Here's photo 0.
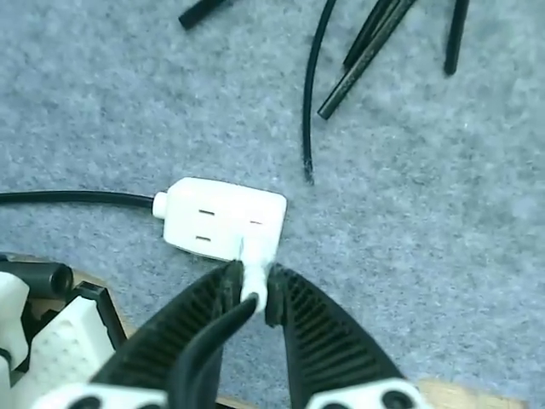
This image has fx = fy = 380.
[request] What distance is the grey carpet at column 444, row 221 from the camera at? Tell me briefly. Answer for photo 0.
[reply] Roughly 17 cm from the viewpoint.
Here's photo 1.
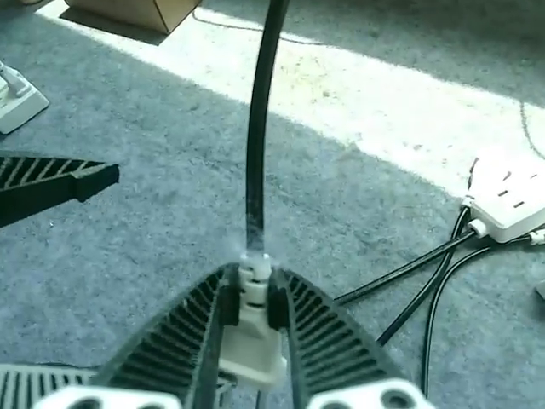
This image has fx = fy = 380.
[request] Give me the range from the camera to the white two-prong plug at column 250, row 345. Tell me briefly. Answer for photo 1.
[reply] Approximately 12 cm.
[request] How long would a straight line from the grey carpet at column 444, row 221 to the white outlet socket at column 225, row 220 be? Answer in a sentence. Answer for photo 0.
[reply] I'd say 9 cm.
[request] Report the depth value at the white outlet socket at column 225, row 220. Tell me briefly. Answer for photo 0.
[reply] Looks like 16 cm.
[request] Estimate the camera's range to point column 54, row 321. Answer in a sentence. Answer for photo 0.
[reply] The camera is 19 cm from point column 54, row 321.
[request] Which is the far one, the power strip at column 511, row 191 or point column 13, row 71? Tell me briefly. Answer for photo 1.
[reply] Point column 13, row 71, by depth.
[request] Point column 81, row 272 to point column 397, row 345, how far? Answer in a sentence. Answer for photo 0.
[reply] The distance is about 16 cm.
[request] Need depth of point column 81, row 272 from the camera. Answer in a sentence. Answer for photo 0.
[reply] The depth is 19 cm.
